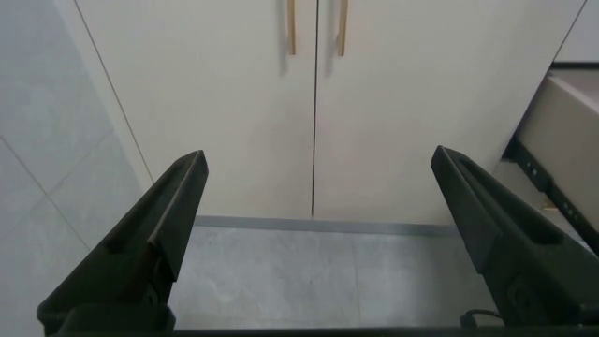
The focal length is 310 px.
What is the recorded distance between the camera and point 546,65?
515mm

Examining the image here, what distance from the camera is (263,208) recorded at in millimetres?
811

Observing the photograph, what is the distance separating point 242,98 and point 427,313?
674mm

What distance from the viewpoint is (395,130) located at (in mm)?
626

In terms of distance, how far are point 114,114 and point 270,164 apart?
35.2cm

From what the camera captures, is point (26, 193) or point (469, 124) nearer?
point (26, 193)

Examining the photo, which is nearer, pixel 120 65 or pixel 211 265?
pixel 120 65

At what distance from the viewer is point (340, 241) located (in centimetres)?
90.6

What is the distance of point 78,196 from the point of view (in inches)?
22.70

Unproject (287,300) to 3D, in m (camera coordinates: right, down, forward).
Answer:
(-0.024, 0.320, 0.776)

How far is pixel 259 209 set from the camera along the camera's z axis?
81.4 cm

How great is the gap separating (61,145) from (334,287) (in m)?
0.683

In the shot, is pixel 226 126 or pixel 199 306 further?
pixel 199 306

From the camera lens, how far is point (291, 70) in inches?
21.97

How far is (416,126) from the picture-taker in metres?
0.616

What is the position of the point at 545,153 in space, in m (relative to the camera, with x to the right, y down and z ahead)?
(0.454, -0.040, 0.538)

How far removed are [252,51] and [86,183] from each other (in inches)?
16.52

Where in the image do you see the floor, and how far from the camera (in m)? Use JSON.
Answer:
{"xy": [309, 280], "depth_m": 0.817}
